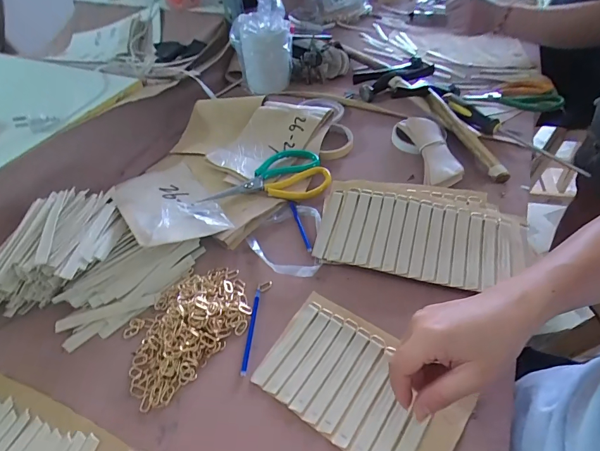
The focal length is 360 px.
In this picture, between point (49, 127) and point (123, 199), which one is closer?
point (123, 199)

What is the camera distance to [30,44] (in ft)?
4.282

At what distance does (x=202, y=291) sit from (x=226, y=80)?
521 mm

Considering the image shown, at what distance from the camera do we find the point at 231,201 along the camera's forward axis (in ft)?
1.670

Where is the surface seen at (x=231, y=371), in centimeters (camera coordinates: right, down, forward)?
(-6.9, 14.8, 36.7)

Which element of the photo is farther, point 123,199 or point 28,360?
point 123,199

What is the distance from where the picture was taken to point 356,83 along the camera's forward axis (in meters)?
0.713

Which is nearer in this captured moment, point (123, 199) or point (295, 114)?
point (123, 199)

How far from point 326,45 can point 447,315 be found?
0.660m

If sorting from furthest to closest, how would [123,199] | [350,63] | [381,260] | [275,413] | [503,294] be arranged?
[350,63], [123,199], [381,260], [275,413], [503,294]

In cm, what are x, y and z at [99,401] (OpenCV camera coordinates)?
(-19.8, 17.4, 35.7)

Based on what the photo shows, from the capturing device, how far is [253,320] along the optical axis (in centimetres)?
40.5

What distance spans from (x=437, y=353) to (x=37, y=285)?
430mm

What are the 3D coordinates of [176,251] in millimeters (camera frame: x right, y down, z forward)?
(-158, 33, 461)

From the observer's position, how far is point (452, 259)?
42.1 centimetres

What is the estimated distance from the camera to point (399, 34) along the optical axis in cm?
89.3

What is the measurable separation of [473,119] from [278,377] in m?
0.516

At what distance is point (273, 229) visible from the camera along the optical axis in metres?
0.490

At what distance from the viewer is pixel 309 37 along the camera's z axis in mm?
805

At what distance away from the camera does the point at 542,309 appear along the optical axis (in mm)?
290

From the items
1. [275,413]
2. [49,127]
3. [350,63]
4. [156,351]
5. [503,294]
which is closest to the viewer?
[503,294]

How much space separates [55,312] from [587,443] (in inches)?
20.46

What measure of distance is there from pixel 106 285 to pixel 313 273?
0.242 metres
